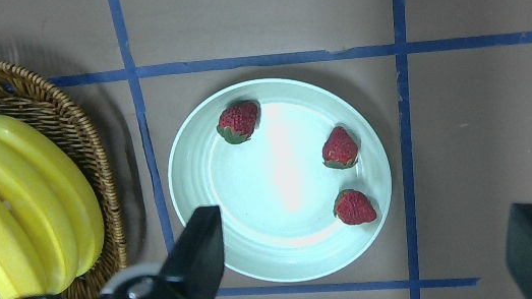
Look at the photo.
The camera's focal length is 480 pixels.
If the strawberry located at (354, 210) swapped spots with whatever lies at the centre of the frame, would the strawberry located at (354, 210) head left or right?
left

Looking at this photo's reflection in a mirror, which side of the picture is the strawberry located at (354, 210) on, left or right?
left

